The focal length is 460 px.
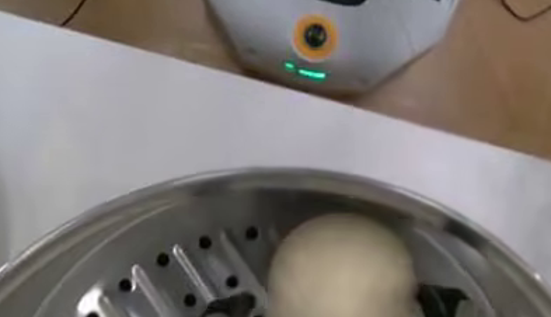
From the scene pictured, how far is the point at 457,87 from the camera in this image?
3.784ft

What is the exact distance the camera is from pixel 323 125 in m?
0.39

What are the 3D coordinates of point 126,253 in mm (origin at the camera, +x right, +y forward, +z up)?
(-72, 230, -47)

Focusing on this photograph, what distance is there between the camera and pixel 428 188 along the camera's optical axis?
15.46 inches

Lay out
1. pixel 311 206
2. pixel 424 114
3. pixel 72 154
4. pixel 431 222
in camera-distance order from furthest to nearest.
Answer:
pixel 424 114
pixel 72 154
pixel 311 206
pixel 431 222

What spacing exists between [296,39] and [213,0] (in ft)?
0.62

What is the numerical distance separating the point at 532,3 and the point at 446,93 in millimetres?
333

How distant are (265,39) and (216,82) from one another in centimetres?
58.3

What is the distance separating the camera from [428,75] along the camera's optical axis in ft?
3.78

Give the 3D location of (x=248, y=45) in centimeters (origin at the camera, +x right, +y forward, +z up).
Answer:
(-5.2, 97.7, 23.0)

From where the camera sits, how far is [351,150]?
390 mm

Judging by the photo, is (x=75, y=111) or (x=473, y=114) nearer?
(x=75, y=111)

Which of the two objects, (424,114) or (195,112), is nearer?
(195,112)

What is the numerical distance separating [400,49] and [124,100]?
685 mm

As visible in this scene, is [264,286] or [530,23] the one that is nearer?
[264,286]

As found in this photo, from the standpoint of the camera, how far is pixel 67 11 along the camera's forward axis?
3.820 feet

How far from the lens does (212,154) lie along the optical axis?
15.18 inches

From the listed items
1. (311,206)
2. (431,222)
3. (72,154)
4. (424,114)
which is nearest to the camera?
(431,222)

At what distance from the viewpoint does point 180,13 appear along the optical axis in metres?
1.16

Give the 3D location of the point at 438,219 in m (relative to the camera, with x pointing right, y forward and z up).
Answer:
(0.063, 0.174, -0.024)

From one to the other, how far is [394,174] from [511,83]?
3.097ft

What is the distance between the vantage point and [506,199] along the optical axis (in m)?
0.40

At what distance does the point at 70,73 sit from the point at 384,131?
258mm
